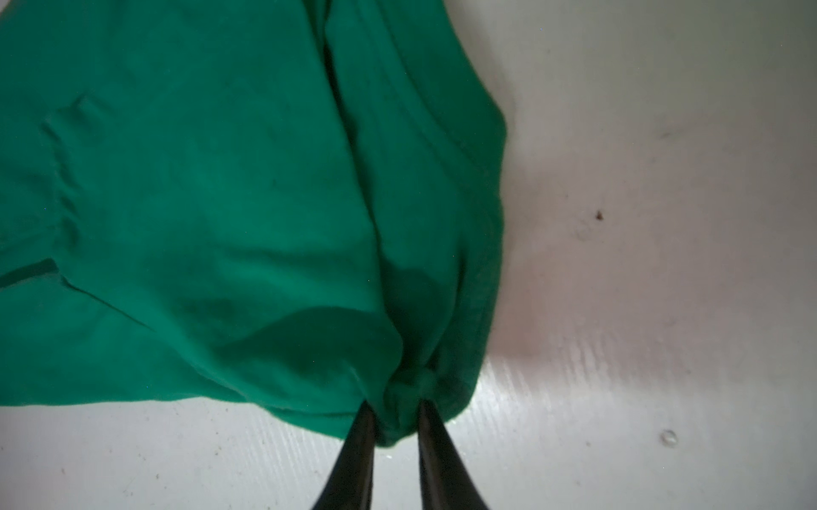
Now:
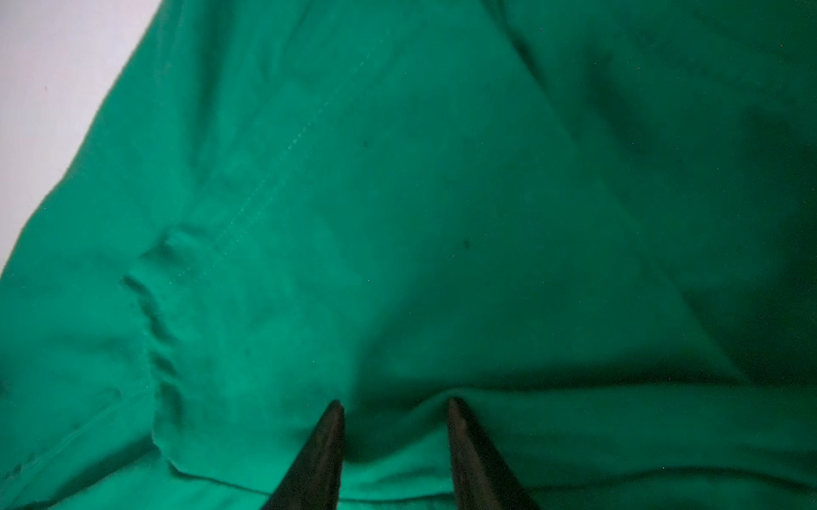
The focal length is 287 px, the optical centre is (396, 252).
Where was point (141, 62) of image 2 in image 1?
out of view
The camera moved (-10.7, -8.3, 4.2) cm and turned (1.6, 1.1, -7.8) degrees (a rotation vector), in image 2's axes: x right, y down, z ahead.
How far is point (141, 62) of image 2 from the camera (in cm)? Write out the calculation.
Match in image 1: out of view, so can't triangulate
Depth by eye ≈ 11.9 cm
